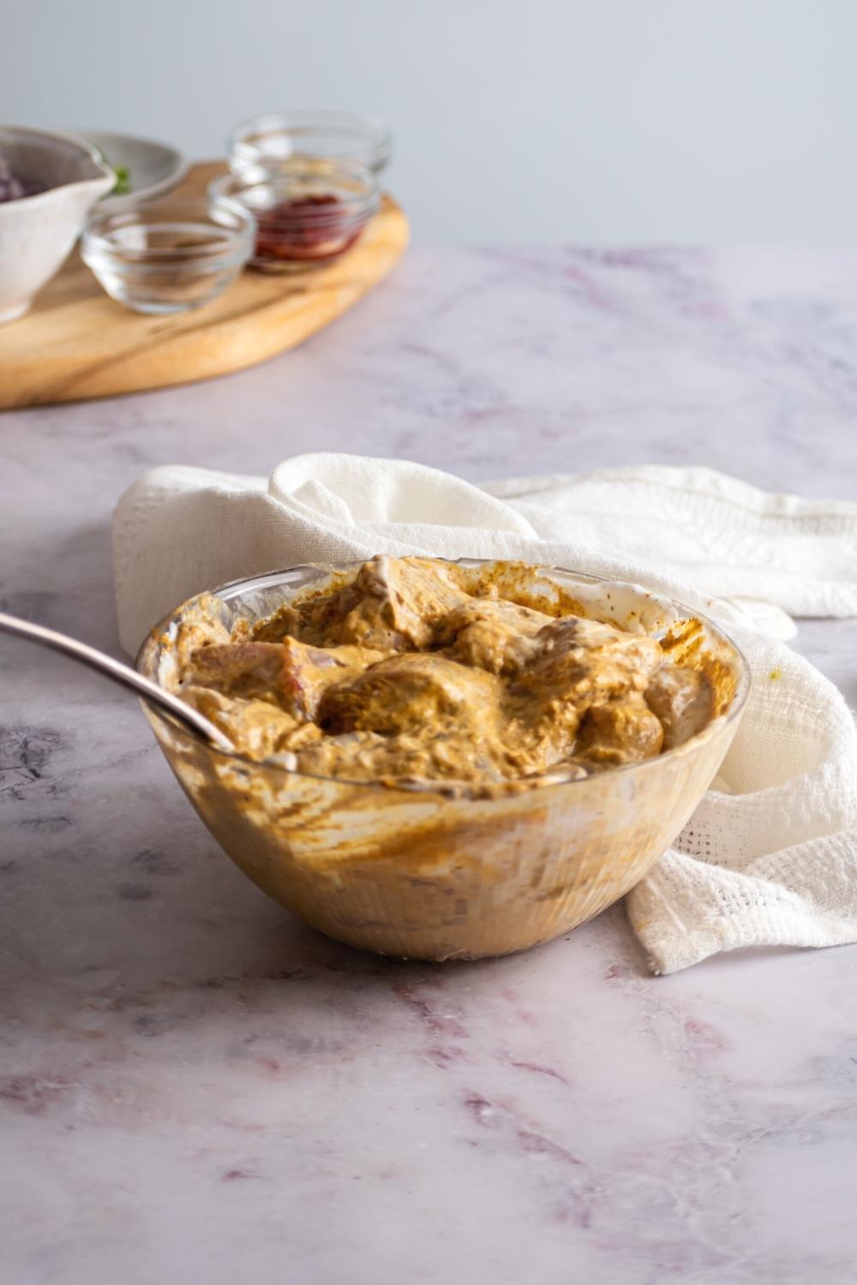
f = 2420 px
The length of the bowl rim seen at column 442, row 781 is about 22cm.
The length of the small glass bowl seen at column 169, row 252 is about 10cm.
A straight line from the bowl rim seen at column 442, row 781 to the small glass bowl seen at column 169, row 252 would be 62cm long.
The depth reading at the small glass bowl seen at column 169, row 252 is 135cm.
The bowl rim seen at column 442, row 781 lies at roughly 82cm from the camera.
